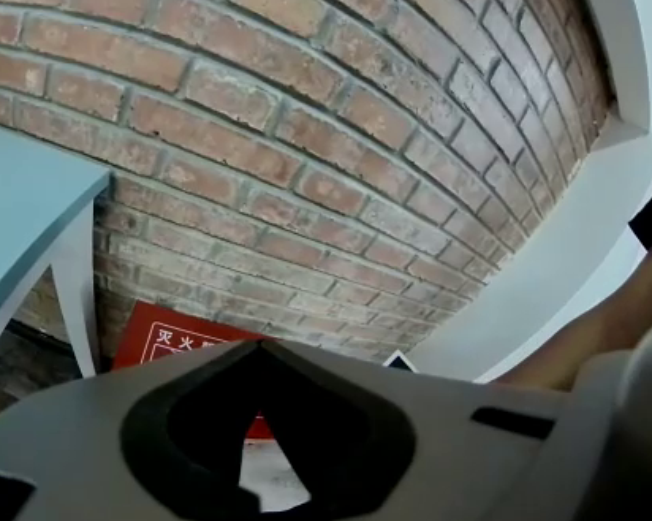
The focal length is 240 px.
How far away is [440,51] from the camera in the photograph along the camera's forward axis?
252 mm

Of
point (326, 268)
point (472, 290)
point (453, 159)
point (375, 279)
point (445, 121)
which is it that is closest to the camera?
point (445, 121)

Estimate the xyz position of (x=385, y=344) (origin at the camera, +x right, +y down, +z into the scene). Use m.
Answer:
(0.194, 0.268, 0.780)

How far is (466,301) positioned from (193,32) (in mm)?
888

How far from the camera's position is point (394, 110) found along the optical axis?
0.293 m

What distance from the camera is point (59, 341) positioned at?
1.432 ft

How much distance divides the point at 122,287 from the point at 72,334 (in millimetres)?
180

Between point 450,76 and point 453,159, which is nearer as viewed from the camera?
point 450,76

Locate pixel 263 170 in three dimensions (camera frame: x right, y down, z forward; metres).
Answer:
(-0.081, -0.122, 0.299)

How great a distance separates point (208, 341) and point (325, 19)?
50.8cm

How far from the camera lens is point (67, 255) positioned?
0.212 meters

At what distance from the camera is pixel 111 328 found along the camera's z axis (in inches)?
17.56

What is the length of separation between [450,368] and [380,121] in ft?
2.541

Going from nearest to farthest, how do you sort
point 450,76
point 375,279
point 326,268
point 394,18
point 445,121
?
1. point 394,18
2. point 450,76
3. point 445,121
4. point 326,268
5. point 375,279

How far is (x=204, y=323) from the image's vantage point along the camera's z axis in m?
0.401

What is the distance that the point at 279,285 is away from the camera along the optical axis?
18.22 inches

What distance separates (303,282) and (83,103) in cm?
46.4

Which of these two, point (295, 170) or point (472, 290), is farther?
point (472, 290)

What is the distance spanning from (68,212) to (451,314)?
0.929 meters

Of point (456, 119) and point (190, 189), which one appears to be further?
point (456, 119)

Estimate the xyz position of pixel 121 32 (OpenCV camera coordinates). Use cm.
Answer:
(-21.0, -25.1, 12.7)

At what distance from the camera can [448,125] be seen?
331 mm

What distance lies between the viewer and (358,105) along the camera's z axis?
0.275 m
